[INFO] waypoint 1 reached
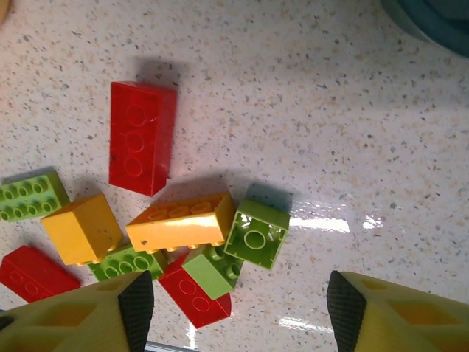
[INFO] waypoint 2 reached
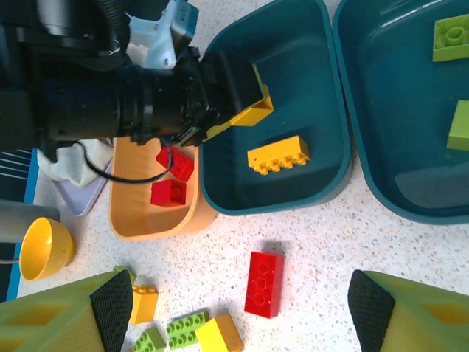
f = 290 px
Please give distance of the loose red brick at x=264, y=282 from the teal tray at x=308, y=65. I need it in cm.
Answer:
26.5 cm.
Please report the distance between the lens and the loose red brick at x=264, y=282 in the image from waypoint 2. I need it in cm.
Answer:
30.2 cm.
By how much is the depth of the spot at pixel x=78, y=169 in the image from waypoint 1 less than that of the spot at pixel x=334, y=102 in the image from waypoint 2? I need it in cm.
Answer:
11.3 cm.
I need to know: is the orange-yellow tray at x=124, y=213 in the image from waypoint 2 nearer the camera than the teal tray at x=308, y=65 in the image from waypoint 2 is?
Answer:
Nope.
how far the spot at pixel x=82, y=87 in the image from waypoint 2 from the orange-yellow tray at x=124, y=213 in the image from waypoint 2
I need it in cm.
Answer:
26.1 cm.
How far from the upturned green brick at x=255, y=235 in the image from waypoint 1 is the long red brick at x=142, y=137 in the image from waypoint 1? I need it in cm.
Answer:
9.0 cm.
